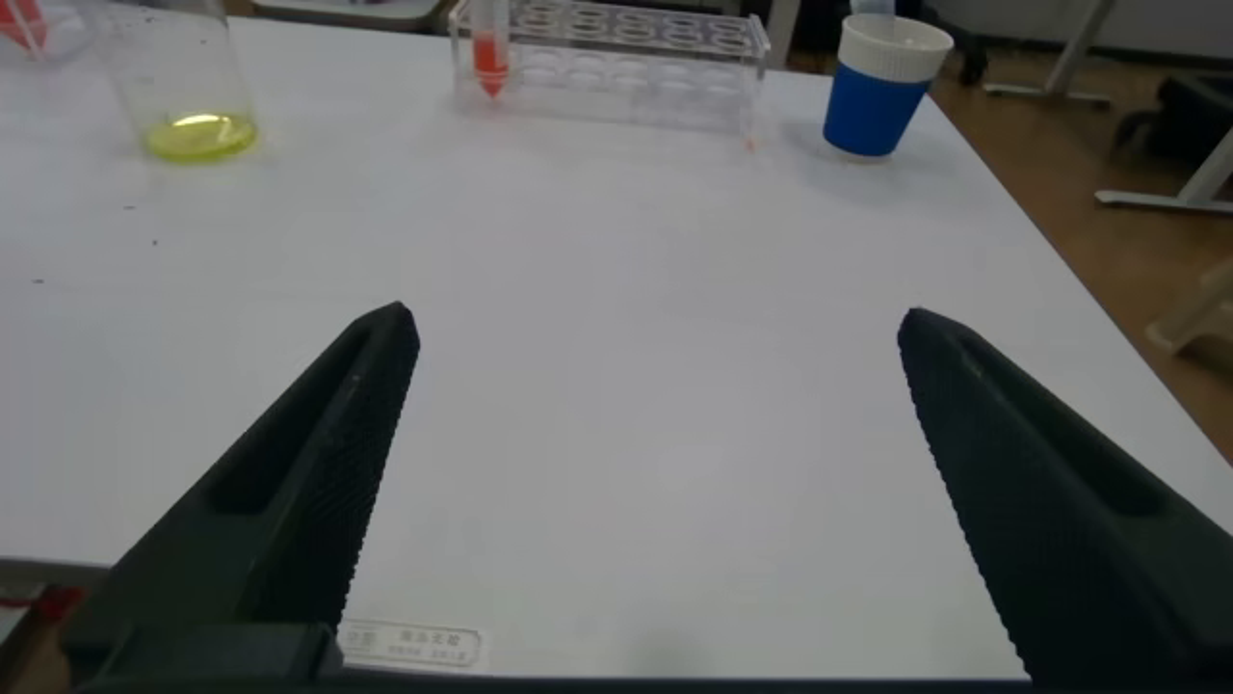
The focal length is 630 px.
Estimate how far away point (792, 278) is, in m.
0.38
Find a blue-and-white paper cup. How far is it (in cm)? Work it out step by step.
Pixel: (892, 49)
Edges: (835, 77), (922, 94)
Apparent span = √((922 - 835)² + (94 - 77)²) = 89 px
True span ≈ 6.3 cm
Distance = focal length × true span / apparent span = 630 × 6.3 / 89 = 44.6 cm
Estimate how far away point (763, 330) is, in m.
0.35
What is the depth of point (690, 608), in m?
0.23
